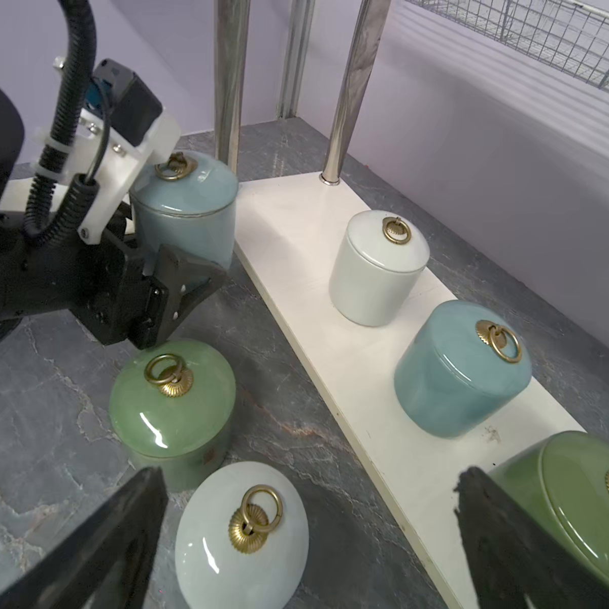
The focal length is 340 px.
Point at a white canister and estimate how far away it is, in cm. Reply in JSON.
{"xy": [239, 532], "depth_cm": 18.5}
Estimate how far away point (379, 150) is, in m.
0.656
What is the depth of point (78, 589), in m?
0.065
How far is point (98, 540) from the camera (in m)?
0.070
